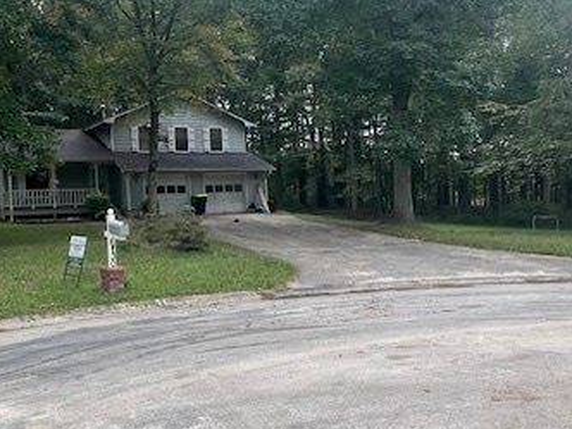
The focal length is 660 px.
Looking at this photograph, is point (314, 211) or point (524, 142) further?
point (314, 211)

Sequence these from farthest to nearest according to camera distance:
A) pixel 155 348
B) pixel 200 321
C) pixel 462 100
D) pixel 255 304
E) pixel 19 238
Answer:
pixel 462 100, pixel 19 238, pixel 255 304, pixel 200 321, pixel 155 348

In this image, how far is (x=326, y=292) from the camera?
1129 cm

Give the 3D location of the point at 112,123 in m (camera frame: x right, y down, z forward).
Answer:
(-8.17, -4.30, 30.53)

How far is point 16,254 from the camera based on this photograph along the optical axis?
48.3ft

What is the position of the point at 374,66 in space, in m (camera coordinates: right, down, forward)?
(2.83, -4.83, 21.99)

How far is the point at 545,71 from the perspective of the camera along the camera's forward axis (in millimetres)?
29997

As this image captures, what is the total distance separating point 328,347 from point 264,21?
676 inches

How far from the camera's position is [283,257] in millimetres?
15538

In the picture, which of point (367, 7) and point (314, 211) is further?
point (314, 211)

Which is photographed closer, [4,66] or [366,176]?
[4,66]

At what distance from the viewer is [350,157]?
128 feet

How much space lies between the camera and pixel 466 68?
21050 millimetres

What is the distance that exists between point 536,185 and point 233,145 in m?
19.3

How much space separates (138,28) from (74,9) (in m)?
2.59

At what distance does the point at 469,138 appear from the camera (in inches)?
903

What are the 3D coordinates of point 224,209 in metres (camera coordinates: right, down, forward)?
(-3.01, -0.25, 31.99)

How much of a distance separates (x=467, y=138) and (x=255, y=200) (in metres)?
12.9

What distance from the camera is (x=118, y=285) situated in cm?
1009

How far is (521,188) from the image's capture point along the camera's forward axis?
42.7 m

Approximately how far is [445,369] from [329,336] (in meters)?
1.73

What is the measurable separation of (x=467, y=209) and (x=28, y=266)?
32.6 metres

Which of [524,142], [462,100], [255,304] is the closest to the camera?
[255,304]
